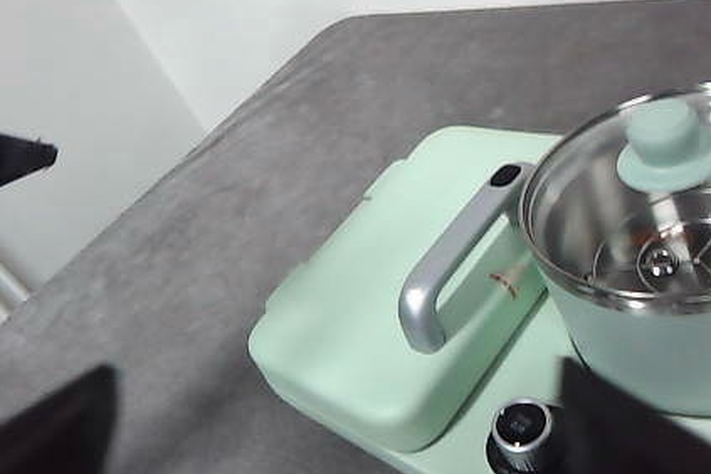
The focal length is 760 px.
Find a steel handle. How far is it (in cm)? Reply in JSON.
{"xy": [417, 311], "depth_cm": 43.1}
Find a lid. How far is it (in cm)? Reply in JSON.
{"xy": [686, 202], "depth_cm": 36.3}
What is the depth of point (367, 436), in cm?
45.6
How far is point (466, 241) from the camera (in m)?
0.445
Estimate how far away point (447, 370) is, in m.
0.433
